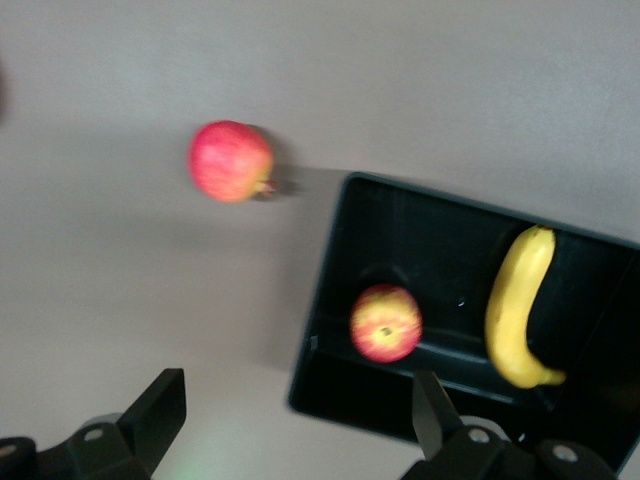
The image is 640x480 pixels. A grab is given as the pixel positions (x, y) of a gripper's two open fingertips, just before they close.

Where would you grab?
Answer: [[216, 113], [247, 205]]

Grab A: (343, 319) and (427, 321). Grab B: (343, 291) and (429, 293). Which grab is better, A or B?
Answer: A

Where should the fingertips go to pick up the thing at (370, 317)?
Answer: [[343, 320], [428, 315]]

